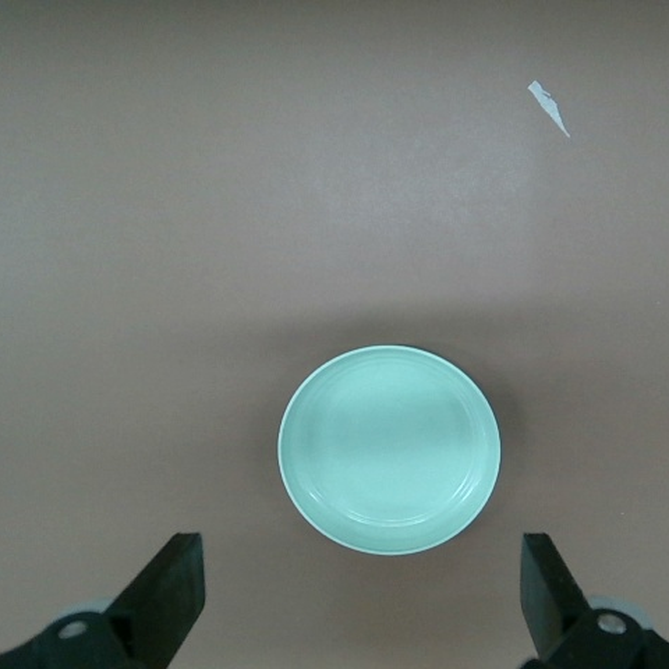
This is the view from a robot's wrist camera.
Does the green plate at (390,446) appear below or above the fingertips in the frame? above
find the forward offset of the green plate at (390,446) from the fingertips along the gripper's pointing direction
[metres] 0.329
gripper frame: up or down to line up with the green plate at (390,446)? down
